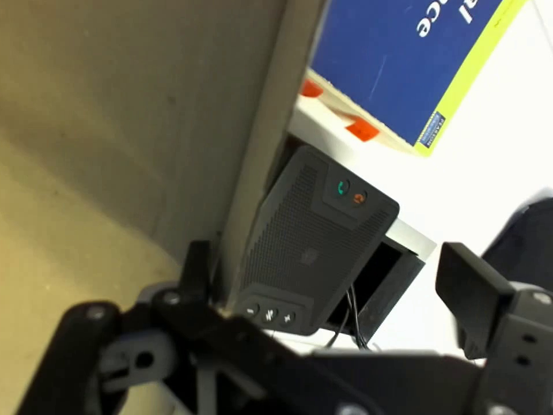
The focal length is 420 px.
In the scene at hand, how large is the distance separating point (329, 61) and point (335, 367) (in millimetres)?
210

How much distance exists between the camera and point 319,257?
294mm

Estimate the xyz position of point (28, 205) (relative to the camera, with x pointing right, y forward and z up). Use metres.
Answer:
(-0.112, 0.183, 0.001)

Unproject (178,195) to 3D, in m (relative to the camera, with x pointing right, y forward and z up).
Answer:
(-0.039, 0.168, 0.005)

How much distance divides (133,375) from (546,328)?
0.10 meters

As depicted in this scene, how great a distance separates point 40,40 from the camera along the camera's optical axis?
15.9 centimetres

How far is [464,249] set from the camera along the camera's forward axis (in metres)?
0.15

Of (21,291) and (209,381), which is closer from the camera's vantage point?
(209,381)

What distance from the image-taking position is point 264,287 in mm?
280

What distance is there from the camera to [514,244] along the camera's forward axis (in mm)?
587

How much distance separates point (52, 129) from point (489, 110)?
0.42 metres

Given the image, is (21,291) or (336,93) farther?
(336,93)

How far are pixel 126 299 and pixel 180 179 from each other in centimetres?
6.5

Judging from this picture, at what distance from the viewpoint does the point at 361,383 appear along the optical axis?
0.289ft

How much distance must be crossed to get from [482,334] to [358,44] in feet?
0.63

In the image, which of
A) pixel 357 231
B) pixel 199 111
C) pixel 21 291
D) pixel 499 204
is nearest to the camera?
pixel 199 111

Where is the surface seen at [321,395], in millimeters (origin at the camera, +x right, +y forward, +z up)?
(8, 74, -33)

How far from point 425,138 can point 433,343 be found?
44.5cm

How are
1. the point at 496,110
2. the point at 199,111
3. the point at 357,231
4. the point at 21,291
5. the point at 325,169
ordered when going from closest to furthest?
the point at 199,111
the point at 21,291
the point at 325,169
the point at 357,231
the point at 496,110

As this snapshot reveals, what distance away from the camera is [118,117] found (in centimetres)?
16.3

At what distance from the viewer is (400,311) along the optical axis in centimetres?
56.0

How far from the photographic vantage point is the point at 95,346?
9.1cm
